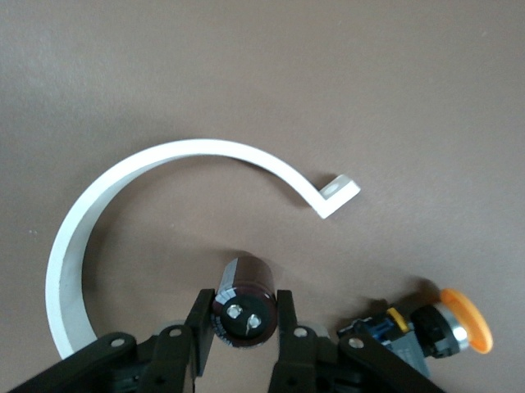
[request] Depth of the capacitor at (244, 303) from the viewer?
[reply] 14.0 centimetres
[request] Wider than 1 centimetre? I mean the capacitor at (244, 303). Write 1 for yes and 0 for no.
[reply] 1
